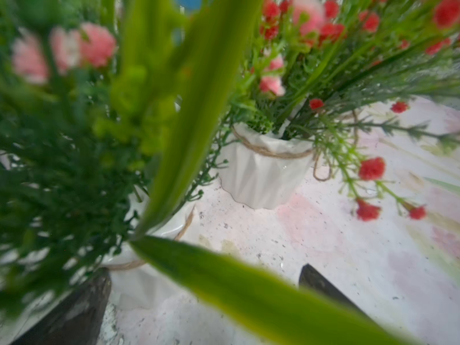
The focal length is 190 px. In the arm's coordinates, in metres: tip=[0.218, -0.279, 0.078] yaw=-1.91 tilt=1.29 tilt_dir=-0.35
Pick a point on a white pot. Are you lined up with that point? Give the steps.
White pot: at (261, 177)
Going straight down, the gripper lands at: (201, 312)
Offset right in the picture ≈ 0.050 m
Offset up in the picture ≈ 0.083 m
Picture right, in the arm's axes = (cos(yaw), sin(yaw)) = (cos(-1.91), sin(-1.91)) = (-0.333, -0.943)
Picture up, in the arm's axes = (-sin(yaw), cos(yaw)) = (0.943, -0.333)
Move = offset right × picture right + offset up × picture up = 0.050 × (-0.333, -0.943) + 0.083 × (0.943, -0.333) = (0.062, -0.075) m
Goal = tip + move = (0.218, -0.279) + (0.062, -0.075) = (0.280, -0.354) m
Distance to move = √(0.062² + (-0.075)²) = 0.097 m
Lined up (within 0.02 m)? 0.097 ≥ 0.02, so no
